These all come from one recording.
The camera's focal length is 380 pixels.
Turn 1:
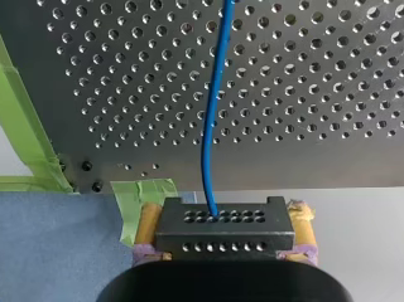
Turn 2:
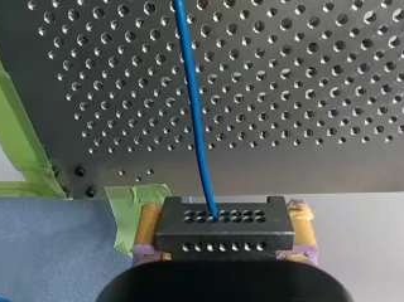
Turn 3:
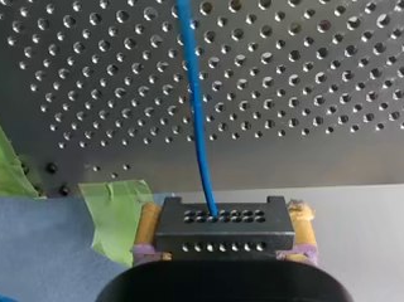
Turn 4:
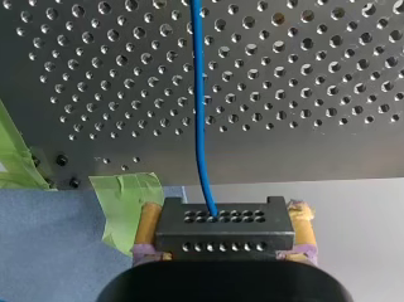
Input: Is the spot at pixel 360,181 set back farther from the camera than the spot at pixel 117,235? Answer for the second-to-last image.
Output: nope
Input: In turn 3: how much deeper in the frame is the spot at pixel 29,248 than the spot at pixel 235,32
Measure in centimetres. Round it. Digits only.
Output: 19
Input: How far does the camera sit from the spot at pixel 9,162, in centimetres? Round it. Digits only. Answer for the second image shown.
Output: 40
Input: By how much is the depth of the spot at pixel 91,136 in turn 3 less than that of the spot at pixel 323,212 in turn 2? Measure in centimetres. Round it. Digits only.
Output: 6
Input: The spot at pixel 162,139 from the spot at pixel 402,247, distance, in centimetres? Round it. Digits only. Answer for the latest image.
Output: 29
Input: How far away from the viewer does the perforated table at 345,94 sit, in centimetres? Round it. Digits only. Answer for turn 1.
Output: 32
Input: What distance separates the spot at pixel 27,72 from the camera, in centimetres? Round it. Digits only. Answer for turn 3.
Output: 31
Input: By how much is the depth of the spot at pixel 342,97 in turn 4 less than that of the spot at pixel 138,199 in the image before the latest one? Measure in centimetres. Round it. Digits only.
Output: 9
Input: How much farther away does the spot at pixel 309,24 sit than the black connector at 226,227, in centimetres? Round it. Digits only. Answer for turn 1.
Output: 18
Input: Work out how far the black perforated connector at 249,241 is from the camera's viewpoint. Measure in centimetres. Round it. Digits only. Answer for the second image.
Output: 11
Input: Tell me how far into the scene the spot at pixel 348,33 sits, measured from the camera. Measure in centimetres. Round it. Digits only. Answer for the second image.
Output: 28
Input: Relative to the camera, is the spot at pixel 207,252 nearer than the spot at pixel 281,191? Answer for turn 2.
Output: yep
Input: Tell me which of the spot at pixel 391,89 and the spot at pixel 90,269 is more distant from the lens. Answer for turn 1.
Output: spot at pixel 90,269
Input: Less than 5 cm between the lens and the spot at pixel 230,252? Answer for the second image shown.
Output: nope
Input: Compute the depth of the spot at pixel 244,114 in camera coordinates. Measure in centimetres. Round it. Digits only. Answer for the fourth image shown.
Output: 32
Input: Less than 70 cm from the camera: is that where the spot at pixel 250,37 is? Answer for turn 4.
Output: yep
